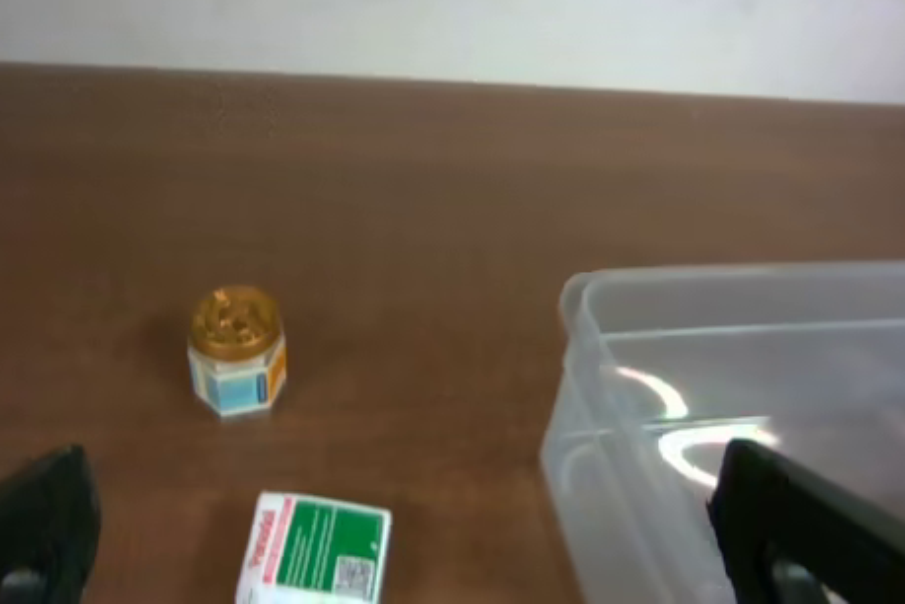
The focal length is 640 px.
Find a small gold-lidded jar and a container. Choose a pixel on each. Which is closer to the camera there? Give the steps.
Small gold-lidded jar: pixel (237, 350), depth ≈ 27.2 cm
Container: pixel (858, 364), depth ≈ 31.0 cm
Compare the depths: 27.2 < 31.0
Closer to the camera: small gold-lidded jar
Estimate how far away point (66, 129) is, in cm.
49.6
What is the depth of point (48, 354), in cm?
32.2
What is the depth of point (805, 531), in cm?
7.4
